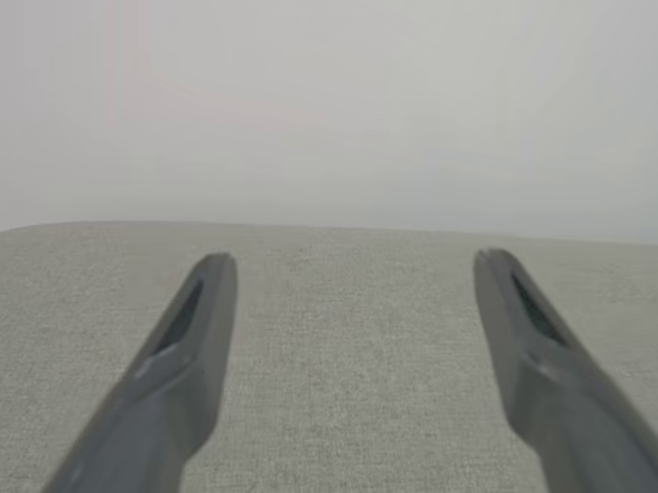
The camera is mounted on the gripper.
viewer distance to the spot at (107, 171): 558 mm
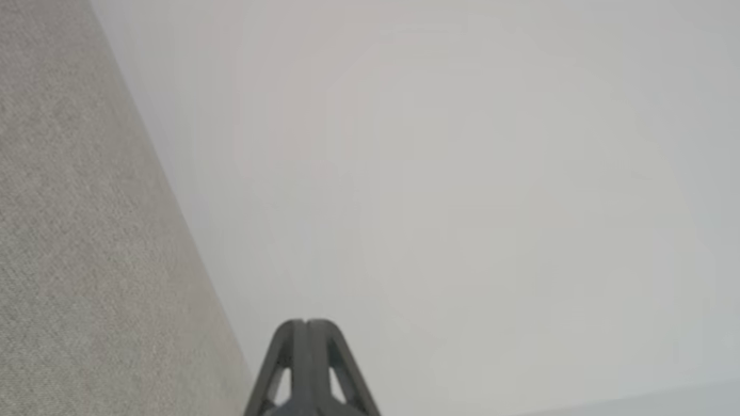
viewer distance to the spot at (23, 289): 188 mm
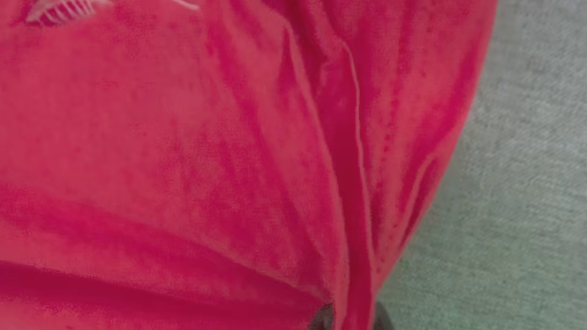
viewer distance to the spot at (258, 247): 108 mm
